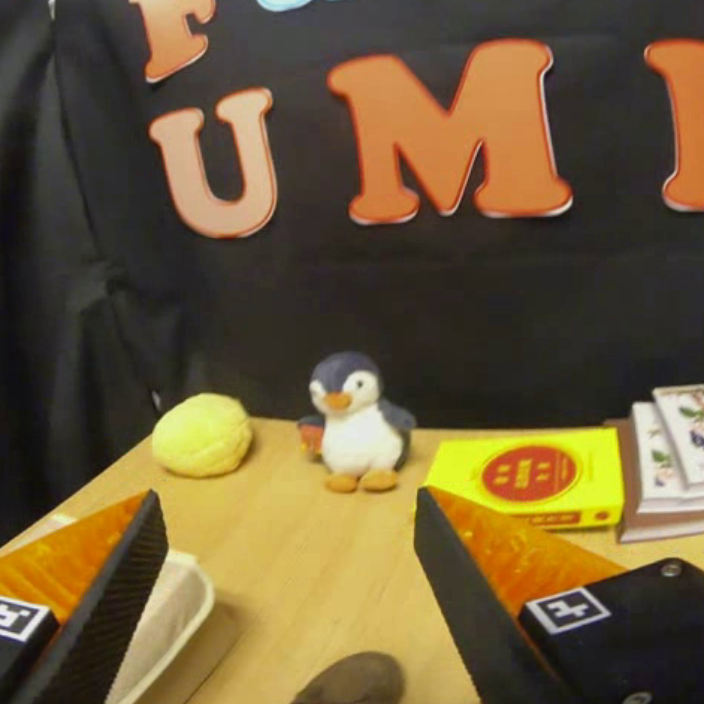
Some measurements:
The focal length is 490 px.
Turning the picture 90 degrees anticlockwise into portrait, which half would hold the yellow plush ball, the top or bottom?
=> bottom
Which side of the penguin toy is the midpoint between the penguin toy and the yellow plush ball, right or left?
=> left
